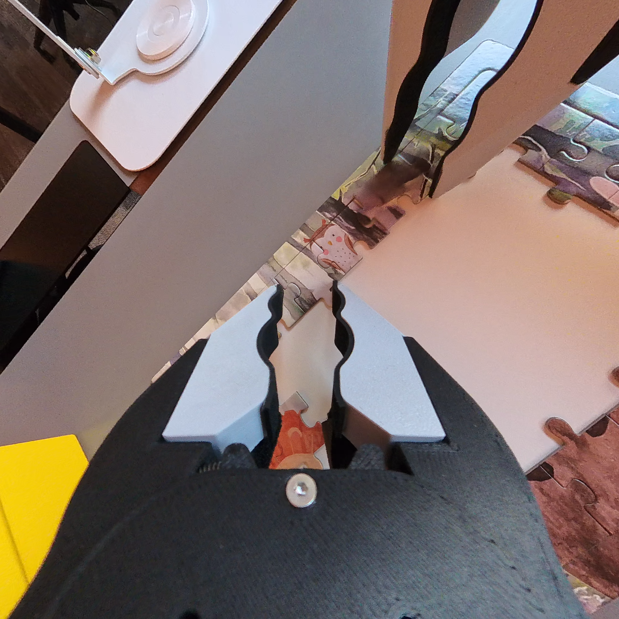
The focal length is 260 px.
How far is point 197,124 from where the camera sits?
0.21m

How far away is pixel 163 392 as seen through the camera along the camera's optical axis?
74 mm

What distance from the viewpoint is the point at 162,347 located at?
187mm

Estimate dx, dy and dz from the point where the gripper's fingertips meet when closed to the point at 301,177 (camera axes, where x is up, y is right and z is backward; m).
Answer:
(0.074, -0.004, -0.020)

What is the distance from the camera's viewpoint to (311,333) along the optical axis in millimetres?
154

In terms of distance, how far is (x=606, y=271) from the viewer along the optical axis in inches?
4.59

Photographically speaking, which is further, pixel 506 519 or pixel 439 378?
pixel 439 378

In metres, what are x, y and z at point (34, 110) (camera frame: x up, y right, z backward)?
(1.270, -1.752, -1.653)

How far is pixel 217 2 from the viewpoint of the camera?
22.1 centimetres

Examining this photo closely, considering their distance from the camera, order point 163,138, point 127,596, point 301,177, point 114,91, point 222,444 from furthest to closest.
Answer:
point 114,91
point 163,138
point 301,177
point 222,444
point 127,596

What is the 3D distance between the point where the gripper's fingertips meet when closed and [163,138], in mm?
186

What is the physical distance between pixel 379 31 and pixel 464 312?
0.19m

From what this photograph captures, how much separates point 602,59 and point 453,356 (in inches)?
4.33

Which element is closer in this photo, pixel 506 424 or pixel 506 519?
pixel 506 519

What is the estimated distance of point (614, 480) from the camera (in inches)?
4.15

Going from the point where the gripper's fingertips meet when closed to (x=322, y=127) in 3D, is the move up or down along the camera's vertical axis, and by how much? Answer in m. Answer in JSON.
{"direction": "up", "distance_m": 0.107}

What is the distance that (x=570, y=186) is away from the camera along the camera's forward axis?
12.5 centimetres

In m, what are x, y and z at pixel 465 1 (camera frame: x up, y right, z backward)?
(0.120, 0.061, -0.101)

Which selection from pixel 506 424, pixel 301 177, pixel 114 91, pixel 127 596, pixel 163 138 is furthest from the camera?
pixel 114 91

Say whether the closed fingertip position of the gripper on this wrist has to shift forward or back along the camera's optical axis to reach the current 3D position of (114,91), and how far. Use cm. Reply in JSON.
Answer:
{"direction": "forward", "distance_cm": 9.2}

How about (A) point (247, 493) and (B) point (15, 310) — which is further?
(B) point (15, 310)

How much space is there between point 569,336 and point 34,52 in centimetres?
311.8

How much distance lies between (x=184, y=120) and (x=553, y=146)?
9.77 inches

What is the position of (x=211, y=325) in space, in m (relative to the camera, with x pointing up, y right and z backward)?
(-0.011, -0.067, -0.177)

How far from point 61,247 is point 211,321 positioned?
7.27 inches

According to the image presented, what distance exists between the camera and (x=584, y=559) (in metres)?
0.10
